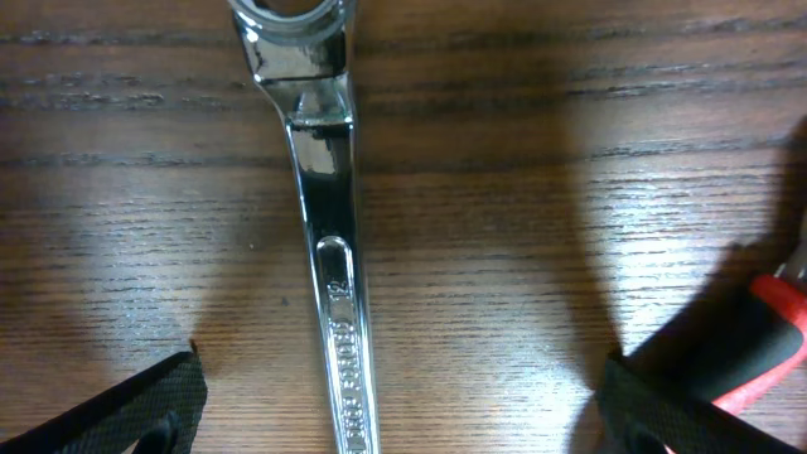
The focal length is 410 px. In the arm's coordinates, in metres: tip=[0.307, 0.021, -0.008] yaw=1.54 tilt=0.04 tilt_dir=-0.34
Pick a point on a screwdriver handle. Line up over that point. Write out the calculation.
Screwdriver handle: at (752, 348)
Going straight down, the gripper lands at: (399, 366)
Gap right in the image ~ 0.070 m
Gap up in the image ~ 0.016 m
Image right, in the arm's axes = (cos(yaw), sin(yaw)) = (cos(1.54), sin(1.54)) = (0.031, 1.000)
Image up, in the arm's axes = (-sin(yaw), cos(yaw)) = (-1.000, 0.031)
Move = gap right * image right + gap up * image up = 0.070 * (0.031, 1.000) + 0.016 * (-1.000, 0.031) = (-0.014, 0.070) m
Goal = tip + move = (0.307, 0.021) + (-0.014, 0.070) = (0.293, 0.091) m
Distance to move = sqrt((-0.014)**2 + 0.070**2) = 0.071 m
Lined up before moving (within 0.02 m)? 0.071 >= 0.02, so no
